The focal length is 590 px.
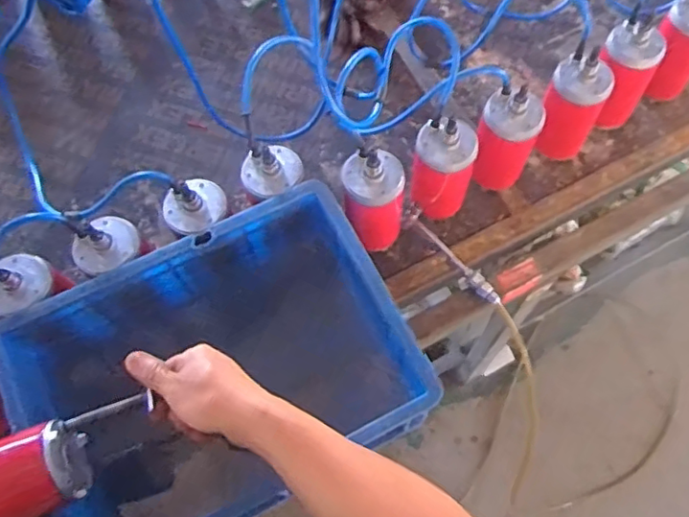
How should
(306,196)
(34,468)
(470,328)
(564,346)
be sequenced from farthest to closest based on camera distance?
(564,346)
(470,328)
(306,196)
(34,468)

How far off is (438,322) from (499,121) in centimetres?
26.5

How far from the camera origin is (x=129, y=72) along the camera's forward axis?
93.0cm

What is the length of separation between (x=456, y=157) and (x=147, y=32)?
24.01 inches

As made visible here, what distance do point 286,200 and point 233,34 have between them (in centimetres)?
41.3

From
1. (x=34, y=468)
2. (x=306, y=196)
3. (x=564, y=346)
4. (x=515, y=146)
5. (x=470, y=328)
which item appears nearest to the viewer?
(x=34, y=468)

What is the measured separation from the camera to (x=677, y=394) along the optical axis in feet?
4.67

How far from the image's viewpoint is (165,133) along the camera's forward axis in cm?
89.5

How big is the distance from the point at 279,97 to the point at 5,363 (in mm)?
522

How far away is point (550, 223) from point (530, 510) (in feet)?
2.91

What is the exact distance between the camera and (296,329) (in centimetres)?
81.6

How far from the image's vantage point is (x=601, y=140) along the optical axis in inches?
34.02

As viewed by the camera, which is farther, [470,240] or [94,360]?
[470,240]

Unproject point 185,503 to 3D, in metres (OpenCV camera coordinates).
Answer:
(-0.192, 0.297, 0.712)

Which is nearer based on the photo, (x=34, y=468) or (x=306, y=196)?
(x=34, y=468)

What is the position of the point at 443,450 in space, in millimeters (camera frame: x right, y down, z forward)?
(241, 467, 1394)

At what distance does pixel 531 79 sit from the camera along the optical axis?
36.39 inches

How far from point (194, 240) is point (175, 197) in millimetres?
59

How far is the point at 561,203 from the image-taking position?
32.68 inches

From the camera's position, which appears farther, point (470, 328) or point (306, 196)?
point (470, 328)

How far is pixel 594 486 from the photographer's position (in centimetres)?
137.4

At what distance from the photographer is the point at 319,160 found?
0.86m

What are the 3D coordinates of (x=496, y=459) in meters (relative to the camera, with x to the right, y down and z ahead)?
(0.369, 0.487, 1.376)
